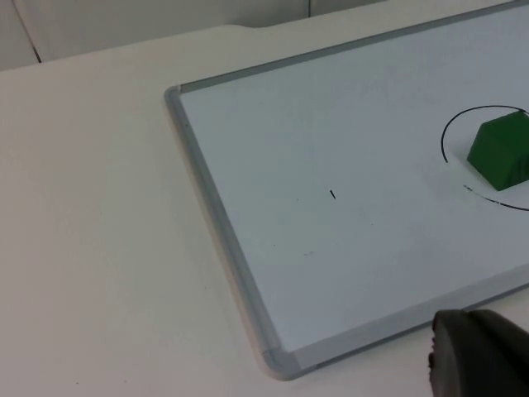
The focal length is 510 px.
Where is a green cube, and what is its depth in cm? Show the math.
Location: (498, 155)
Edges: (498, 118), (498, 189)
Apparent span = 189 − 118 = 71 px
True span ≈ 6.9 cm
Distance = focal length × true span ÷ apparent span = 510 × 6.9 ÷ 71 = 49.6 cm
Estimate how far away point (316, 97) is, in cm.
61.0
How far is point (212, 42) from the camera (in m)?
0.703
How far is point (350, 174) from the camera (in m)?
0.523
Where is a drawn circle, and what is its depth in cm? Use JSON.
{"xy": [488, 107], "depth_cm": 58.6}
